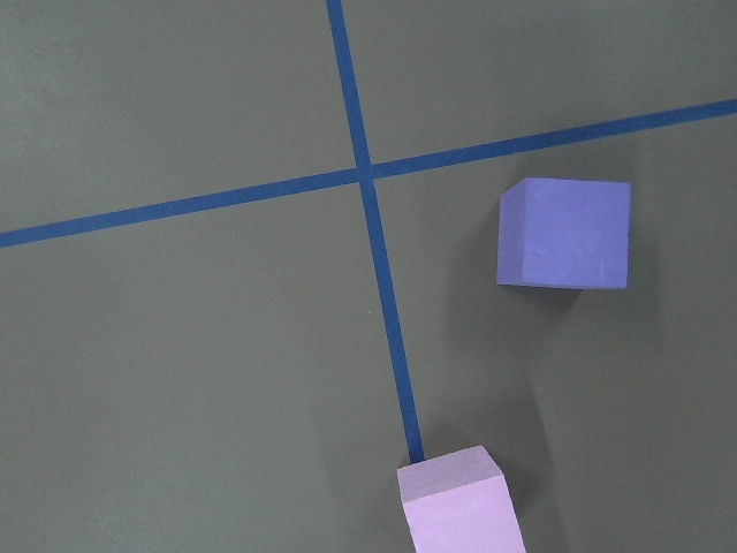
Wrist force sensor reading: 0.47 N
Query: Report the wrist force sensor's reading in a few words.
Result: 0.47 N
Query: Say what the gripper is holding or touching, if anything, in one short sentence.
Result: No gripper is visible in the photo, so nothing can be seen being held or touched.
Query: Camera-wise, the point at (54, 393) or the purple block at (563, 232), which is closer?
Result: purple block at (563, 232)
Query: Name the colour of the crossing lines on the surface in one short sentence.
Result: The crossing lines are blue.
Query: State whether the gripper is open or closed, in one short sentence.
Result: The gripper's fingers are out of view, so it can't be told whether it is open or closed.
Query: Camera-to-point at (347, 497) range in inches? Just the number.
Result: 14
Query: Estimate depth: the point at (264, 211). Report lengths in inches. Just the number.
Result: 14
